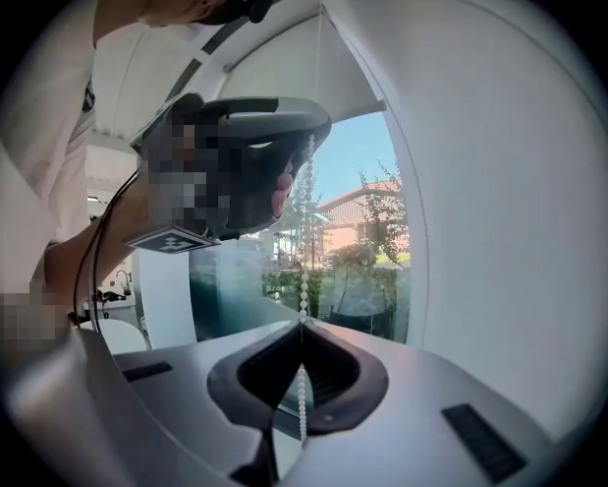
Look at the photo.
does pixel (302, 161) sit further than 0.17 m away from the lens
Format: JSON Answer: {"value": false}
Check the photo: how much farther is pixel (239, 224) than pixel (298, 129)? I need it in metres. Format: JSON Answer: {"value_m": 0.024}
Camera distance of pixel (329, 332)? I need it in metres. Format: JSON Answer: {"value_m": 0.067}
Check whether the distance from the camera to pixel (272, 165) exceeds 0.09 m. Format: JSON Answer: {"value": true}
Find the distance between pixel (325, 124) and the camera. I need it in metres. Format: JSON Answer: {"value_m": 0.113}
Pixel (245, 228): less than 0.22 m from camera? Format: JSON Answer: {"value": true}
